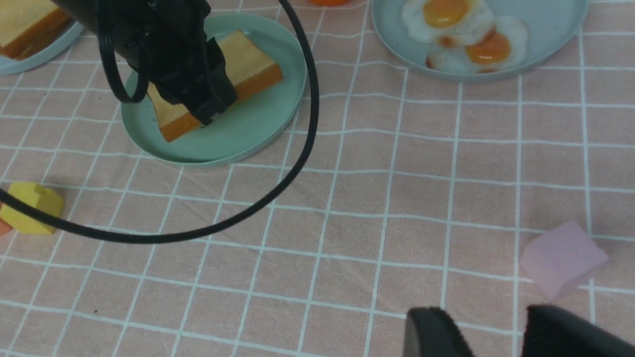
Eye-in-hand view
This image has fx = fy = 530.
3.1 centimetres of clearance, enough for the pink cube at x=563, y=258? no
